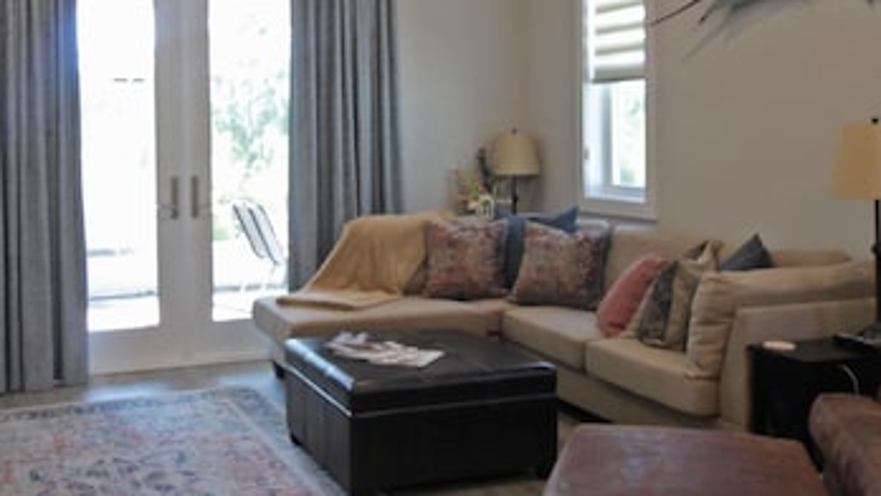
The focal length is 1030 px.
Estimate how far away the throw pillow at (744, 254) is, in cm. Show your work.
Endpoints: (719, 263), (773, 263)
Actual span ≈ 21.9 cm
Span in pixels = 773 − 719 = 54 px
Distance = focal length × actual span / span in pixels = 1030 × 21.9 / 54 = 417.7 cm
